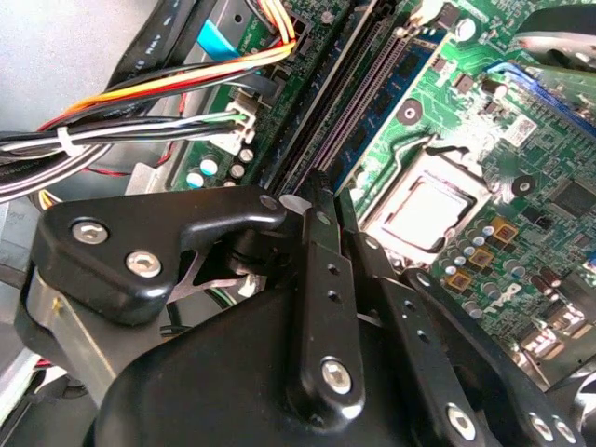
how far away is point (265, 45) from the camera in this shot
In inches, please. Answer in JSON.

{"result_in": 6}

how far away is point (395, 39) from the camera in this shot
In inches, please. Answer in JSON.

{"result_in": 6}

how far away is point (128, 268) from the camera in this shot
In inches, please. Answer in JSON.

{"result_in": 3}

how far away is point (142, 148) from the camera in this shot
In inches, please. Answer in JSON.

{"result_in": 7}

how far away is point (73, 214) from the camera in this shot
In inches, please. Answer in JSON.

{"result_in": 3}

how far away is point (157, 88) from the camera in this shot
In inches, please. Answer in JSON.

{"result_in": 4}

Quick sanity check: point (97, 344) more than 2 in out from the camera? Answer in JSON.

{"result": true}

